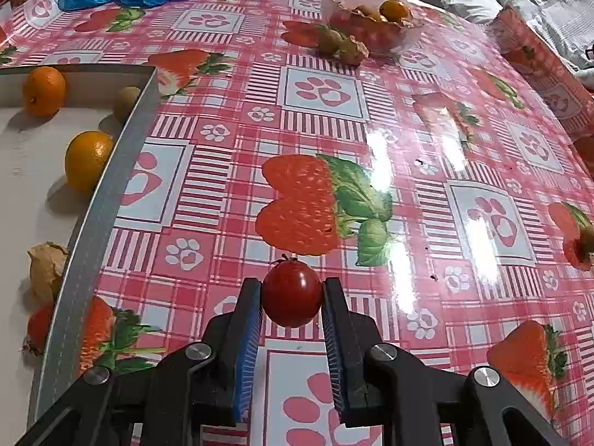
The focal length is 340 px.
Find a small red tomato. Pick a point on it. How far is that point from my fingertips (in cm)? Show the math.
Where the fingertips would meet: at (291, 289), depth ≈ 13.1 cm
Small red tomato: at (290, 287), depth ≈ 11.2 cm
Ahead = object depth - fingertip depth = 11.2 - 13.1 = -1.9 cm
Right of the fingertips ≈ 0.0 cm
Down from the fingertips ≈ -0.6 cm
Total distance = √(ahead² + right² + down²) = √((-1.9)² + 0.0² + (-0.6)²) = 2.0 cm
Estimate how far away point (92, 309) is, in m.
0.138
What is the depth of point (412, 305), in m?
0.170
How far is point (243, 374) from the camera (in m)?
0.075
